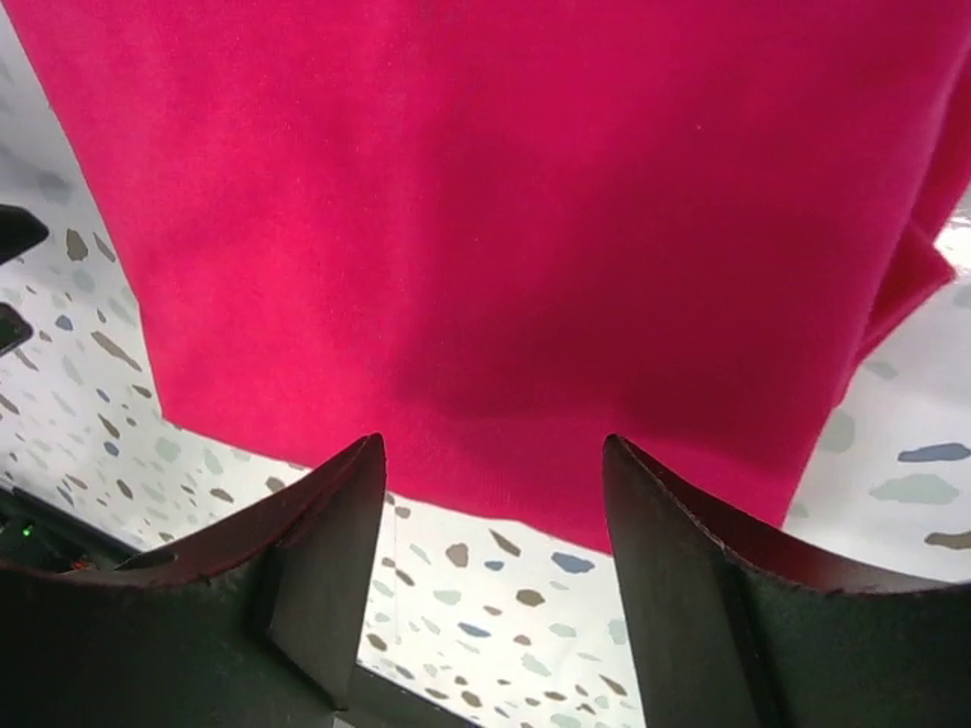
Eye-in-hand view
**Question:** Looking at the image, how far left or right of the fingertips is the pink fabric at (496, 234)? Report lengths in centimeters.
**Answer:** 0.1 cm right.

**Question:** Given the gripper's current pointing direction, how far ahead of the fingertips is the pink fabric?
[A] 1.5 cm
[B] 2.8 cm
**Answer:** [B]

